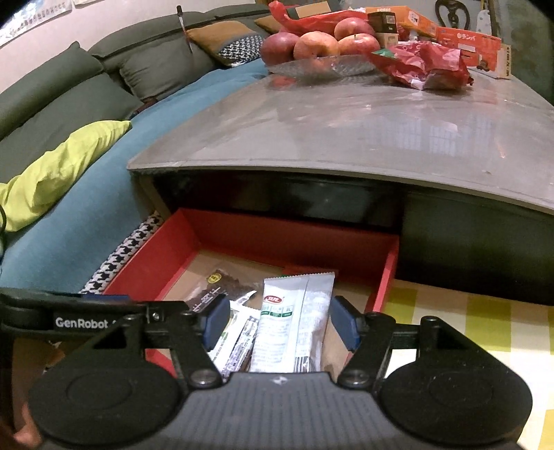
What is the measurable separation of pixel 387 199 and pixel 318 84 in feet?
0.967

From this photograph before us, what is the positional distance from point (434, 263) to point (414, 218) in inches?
2.45

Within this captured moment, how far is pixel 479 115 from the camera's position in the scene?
0.195m

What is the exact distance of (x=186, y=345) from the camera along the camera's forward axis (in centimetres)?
7.0

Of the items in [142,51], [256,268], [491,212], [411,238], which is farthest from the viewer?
[142,51]

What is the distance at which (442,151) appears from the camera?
0.158m

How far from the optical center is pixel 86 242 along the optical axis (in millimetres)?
274

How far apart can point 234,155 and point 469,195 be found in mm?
195

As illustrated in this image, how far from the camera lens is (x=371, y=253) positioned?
0.232 metres

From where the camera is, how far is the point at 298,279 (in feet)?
0.863

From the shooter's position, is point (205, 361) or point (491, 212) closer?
point (205, 361)

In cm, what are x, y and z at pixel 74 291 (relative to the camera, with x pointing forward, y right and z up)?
(25.3, -26.5, -6.5)

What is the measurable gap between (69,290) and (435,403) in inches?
14.52

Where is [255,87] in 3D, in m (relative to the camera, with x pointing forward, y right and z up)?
(0.465, -0.048, 0.319)

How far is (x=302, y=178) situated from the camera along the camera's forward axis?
196 millimetres

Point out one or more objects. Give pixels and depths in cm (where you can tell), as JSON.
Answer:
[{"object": "teal sofa", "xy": [87, 215], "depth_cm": 27.8}, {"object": "yellow checked cloth", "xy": [467, 325], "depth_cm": 19.0}, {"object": "white-green packet", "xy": [294, 318], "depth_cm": 22.2}, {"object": "lime pillow", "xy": [59, 166]}, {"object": "box", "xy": [384, 280], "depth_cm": 18.0}, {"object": "red snack bag", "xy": [422, 66], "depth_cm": 26.4}]

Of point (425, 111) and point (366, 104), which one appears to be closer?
point (425, 111)

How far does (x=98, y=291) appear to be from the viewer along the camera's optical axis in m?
0.278
